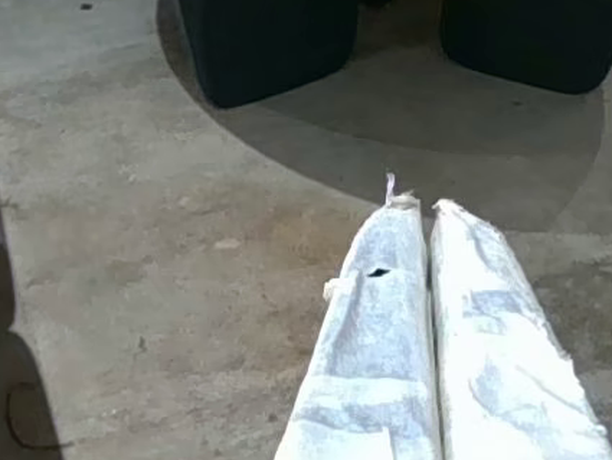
Depth of the spot at (259, 127) from the viewer? No need to be exact.
125 cm.
Judge whether the spot at (176, 25) lies more than 300 cm away from the camera. (Y/N)
N.
How far does the camera sit from the spot at (216, 214)? No need to be exact.
112 cm.
How far back from the lens is the spot at (281, 48)? No need to be exact.
124 cm.
Which is closer to the camera if you compare the spot at (182, 81) and the spot at (87, 211)?
The spot at (87, 211).
